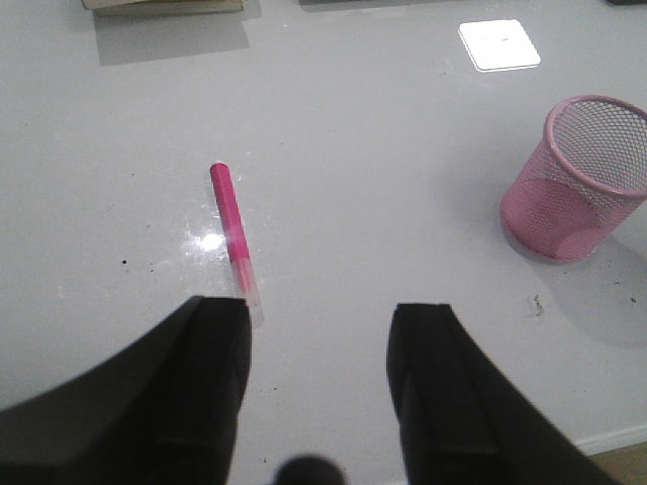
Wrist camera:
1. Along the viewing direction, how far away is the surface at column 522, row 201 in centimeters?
Depth: 38 centimeters.
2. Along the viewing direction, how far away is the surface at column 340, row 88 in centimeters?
Depth: 49 centimeters.
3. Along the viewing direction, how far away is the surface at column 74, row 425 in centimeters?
Depth: 7 centimeters.
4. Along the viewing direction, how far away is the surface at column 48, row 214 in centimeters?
Depth: 39 centimeters.
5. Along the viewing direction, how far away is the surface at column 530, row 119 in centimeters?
Depth: 48 centimeters.
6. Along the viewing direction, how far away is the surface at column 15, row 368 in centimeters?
Depth: 33 centimeters.
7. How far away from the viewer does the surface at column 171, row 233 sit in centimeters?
I'd estimate 39 centimeters.
